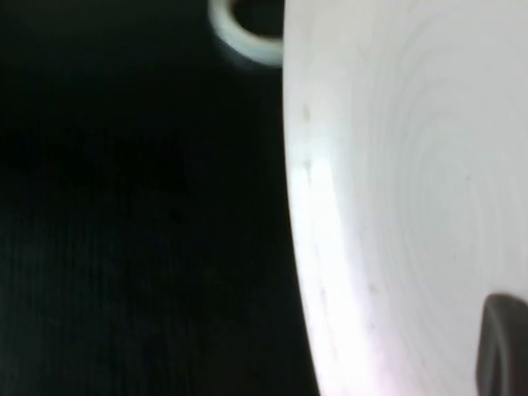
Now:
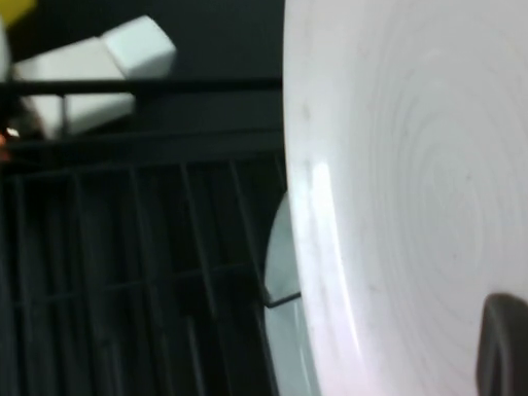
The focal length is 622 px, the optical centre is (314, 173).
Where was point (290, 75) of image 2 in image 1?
moved
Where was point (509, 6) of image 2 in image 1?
out of view
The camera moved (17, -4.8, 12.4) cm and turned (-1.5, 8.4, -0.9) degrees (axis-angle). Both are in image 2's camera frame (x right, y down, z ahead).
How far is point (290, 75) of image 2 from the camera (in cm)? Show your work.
Same point in image 1: it moved, so can't triangulate
Depth by eye ≈ 21.5 cm
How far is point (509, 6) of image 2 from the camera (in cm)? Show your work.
Same point in image 1: out of view, so can't triangulate
Depth by eye ≈ 12.0 cm
